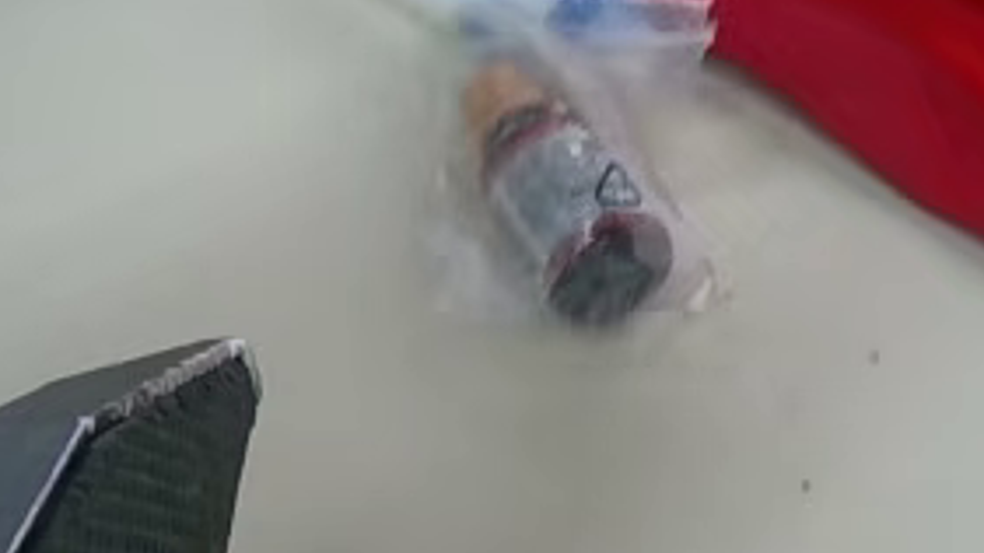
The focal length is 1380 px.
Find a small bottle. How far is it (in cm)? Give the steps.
Position in the image: (565, 197)
Edges: (500, 225), (612, 153)
Size in the image = √((612 - 500)² + (225 - 153)²) = 133 px
Actual size ≈ 2.7 cm
Distance from the camera = focal length × actual size / size in the image = 1380 × 2.7 / 133 = 28.0 cm
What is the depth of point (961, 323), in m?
0.285
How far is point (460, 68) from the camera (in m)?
0.324
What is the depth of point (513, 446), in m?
0.256
